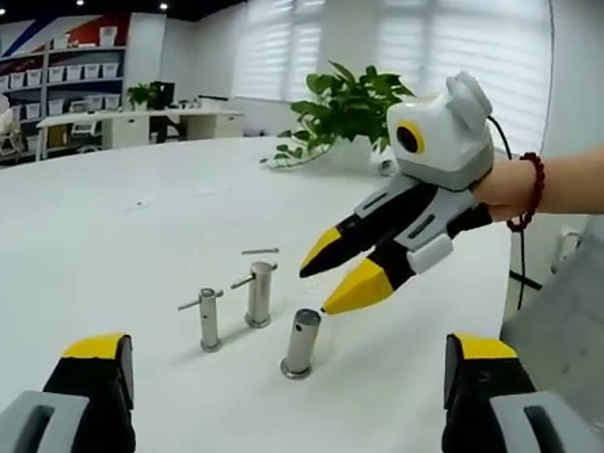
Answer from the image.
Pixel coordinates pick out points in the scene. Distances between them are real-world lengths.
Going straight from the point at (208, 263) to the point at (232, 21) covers 486 cm.
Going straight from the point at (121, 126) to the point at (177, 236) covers 268 cm.
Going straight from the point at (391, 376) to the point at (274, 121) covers 359 cm.
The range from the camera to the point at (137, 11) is 343 cm.
